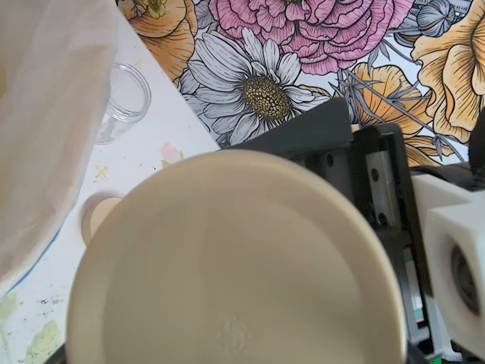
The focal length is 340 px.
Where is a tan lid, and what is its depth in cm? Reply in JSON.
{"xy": [237, 322], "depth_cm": 7.6}
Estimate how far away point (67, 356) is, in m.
0.08
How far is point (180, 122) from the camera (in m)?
0.67
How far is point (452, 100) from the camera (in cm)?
57.1
